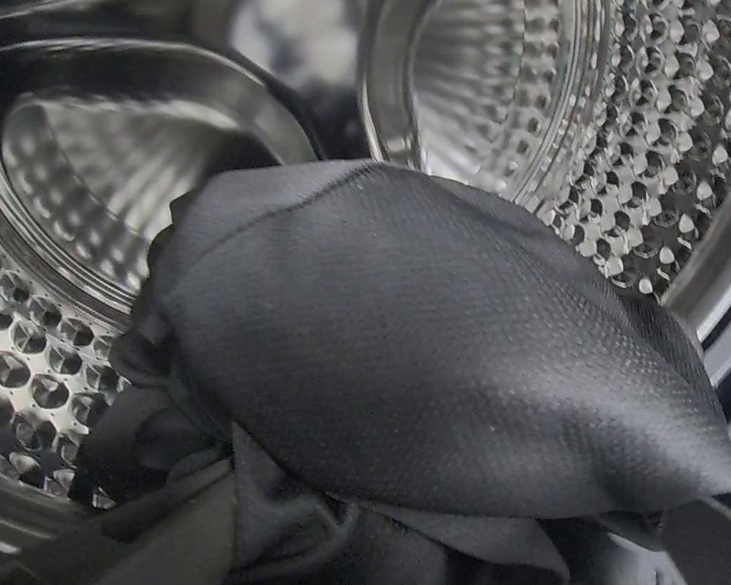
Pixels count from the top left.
**How far is the drum at (671, 10) from where the picture was taken? Answer in a sentence.**
Along the camera's viewing axis, the drum at (671, 10) is 13.5 cm out.

**Of the point at (444, 101) and the point at (213, 77), which lies nearer to the camera? Answer in a sentence.**
Of the point at (444, 101) and the point at (213, 77), the one in front from the camera's view is the point at (213, 77).

**I want to know how far the point at (296, 56) is from the camera. Answer in a sentence.**
Seen from the camera, the point at (296, 56) lies at a depth of 18.8 cm.

**How far is the point at (696, 39) away from the drum at (671, 10)? Answer in a sentence.**
Between the point at (696, 39) and the drum at (671, 10), the distance is 2.7 cm.

**need distance the point at (401, 121) to the point at (444, 101)
Answer in a sentence.**
As the crow flies, the point at (401, 121) to the point at (444, 101) is 4.1 cm.

**Tell me how far into the scene the point at (401, 121) sits, measured from the camera. Answer in a sentence.**
The picture puts the point at (401, 121) at a depth of 22.4 cm.

